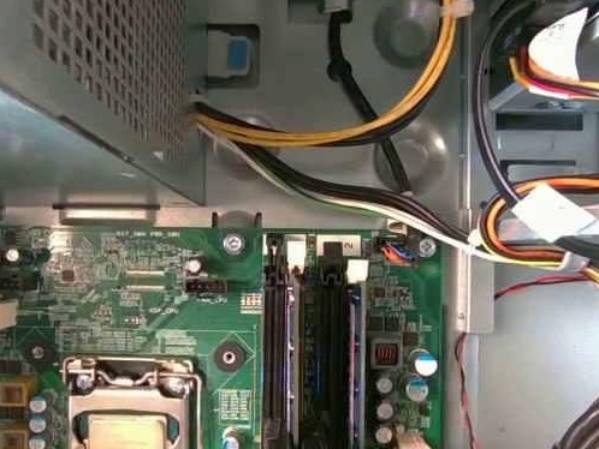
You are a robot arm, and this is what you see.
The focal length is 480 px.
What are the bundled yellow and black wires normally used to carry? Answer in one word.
Electricity
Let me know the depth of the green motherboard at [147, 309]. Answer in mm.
Approx. 178 mm.
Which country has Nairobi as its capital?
Nairobi is the capital of Kenya.
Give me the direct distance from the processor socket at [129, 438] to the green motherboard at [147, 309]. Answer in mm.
Approx. 49 mm.
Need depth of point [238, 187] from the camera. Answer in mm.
Approx. 192 mm.
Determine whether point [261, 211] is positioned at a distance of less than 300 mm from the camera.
Yes.
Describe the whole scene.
The photo looks down into an open metal computer case. A green circuit board with a processor socket and memory slots fills the lower left, below a metal box with a perforated side. Bundles of yellow, black, white and orange wires run across the top and right.
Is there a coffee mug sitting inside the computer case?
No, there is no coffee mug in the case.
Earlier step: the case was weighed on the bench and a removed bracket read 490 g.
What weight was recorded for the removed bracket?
The removed bracket weighed 490 g.
